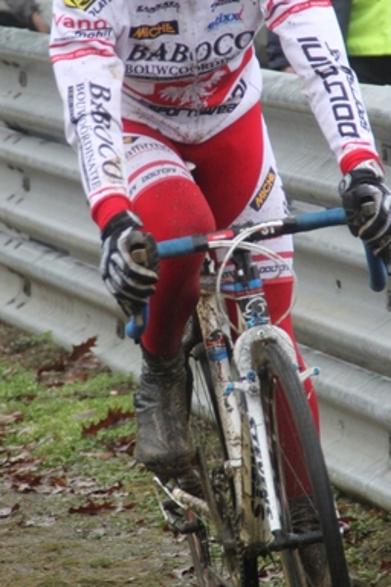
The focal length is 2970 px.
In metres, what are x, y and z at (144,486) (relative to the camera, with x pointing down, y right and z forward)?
(0.77, -0.20, 11.81)

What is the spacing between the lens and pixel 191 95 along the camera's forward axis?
9200 mm

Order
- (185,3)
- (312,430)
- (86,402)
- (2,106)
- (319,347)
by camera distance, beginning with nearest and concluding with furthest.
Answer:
1. (312,430)
2. (185,3)
3. (319,347)
4. (86,402)
5. (2,106)

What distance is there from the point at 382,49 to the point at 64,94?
605 centimetres

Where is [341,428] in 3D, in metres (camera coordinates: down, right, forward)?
(0.51, 0.55, 11.16)

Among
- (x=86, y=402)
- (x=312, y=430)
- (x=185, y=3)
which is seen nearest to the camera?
(x=312, y=430)

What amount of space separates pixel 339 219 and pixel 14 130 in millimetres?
8917

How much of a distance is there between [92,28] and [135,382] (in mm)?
5605

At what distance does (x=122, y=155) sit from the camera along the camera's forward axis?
27.1 feet

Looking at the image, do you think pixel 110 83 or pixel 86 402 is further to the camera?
pixel 86 402

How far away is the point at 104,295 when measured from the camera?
14308 mm

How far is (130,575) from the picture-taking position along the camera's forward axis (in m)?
10.2

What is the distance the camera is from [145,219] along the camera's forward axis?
29.0 ft

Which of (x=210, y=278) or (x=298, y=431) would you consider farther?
(x=210, y=278)

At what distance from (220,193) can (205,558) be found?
3.91 feet

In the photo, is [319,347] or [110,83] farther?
[319,347]

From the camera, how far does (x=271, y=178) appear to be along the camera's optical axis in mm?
9409

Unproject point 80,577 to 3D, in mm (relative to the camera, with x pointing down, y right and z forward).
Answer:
(976, -397, 10256)

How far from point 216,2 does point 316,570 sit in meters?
1.86

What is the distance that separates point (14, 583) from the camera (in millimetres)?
10194

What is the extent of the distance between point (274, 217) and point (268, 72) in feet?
8.48

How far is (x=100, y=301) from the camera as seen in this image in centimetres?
1445

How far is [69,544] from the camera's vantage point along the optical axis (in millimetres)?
10849
